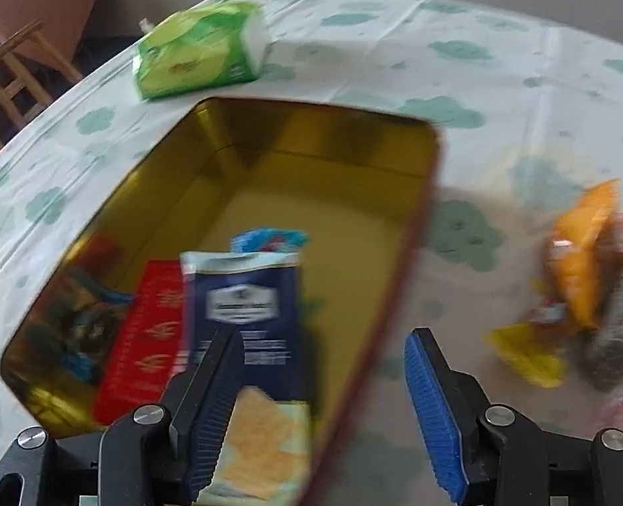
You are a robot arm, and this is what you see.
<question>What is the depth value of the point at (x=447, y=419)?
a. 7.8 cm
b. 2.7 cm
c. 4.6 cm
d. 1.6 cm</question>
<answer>a</answer>
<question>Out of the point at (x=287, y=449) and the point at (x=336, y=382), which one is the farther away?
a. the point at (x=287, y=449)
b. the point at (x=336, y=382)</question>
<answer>b</answer>
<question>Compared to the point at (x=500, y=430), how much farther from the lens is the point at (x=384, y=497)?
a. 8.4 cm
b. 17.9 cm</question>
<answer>a</answer>
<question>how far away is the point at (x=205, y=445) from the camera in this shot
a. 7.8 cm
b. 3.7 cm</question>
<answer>a</answer>
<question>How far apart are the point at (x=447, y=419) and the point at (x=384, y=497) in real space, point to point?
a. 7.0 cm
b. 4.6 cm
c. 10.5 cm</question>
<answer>c</answer>
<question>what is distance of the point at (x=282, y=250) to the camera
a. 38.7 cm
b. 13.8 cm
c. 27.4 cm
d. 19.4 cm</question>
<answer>d</answer>
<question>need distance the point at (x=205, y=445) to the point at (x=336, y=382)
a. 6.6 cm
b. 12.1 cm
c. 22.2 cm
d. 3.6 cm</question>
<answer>b</answer>
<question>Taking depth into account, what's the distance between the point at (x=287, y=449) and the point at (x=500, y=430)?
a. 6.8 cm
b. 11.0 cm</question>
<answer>b</answer>
